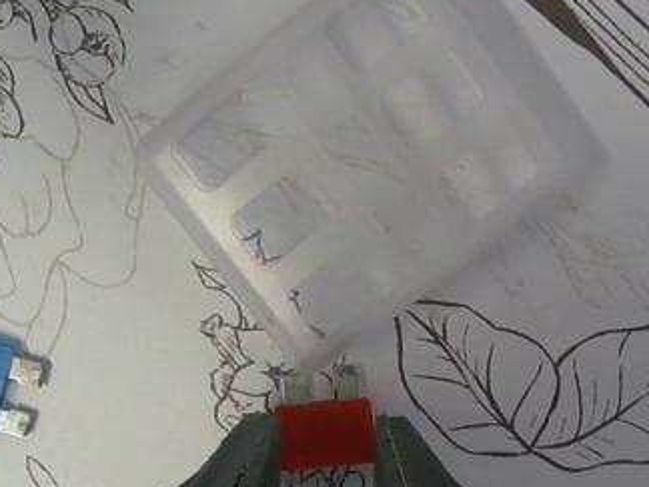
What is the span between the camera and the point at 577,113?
15.3 cm

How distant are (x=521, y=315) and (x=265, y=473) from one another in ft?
0.215

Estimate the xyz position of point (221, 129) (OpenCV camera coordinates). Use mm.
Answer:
(-19, -21, 151)

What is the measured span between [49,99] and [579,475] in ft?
0.411

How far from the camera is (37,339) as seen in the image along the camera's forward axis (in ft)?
0.489

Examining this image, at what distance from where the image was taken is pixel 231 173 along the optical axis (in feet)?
0.494

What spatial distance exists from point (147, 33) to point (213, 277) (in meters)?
0.046

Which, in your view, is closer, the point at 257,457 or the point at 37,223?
the point at 257,457

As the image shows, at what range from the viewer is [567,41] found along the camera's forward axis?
0.154 meters

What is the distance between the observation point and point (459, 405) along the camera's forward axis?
152 millimetres

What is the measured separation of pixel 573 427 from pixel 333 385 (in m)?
0.049

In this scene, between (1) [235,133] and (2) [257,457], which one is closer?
(2) [257,457]

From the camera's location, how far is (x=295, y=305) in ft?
0.494

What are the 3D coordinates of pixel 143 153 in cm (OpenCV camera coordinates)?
(-3.4, -1.6, 15.0)

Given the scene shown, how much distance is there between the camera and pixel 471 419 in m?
0.152

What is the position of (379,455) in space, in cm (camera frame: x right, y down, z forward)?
(0.9, 3.3, 12.1)

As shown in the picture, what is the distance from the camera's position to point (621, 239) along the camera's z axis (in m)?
0.153

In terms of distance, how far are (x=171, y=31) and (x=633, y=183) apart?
9.2 cm

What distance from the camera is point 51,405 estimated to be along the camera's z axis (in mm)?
149

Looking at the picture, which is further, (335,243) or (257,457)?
(335,243)

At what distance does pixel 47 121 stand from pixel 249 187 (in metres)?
0.039
